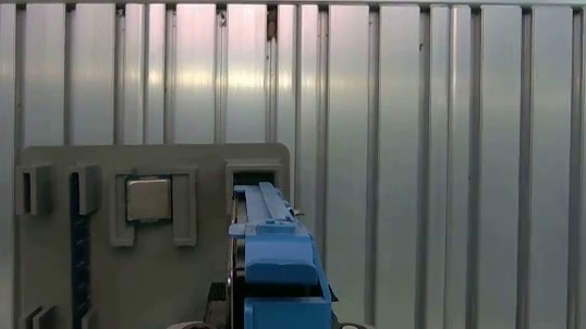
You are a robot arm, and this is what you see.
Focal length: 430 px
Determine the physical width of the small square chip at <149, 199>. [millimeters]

Just about 33 millimeters.

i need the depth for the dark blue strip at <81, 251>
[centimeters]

Roughly 32.1 centimeters.

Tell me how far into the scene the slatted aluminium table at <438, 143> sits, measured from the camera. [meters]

Approximately 0.338 meters.

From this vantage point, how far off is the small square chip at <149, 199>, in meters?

It's roughly 0.323 meters from the lens.

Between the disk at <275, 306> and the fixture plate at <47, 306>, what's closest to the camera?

The disk is closer to the camera.

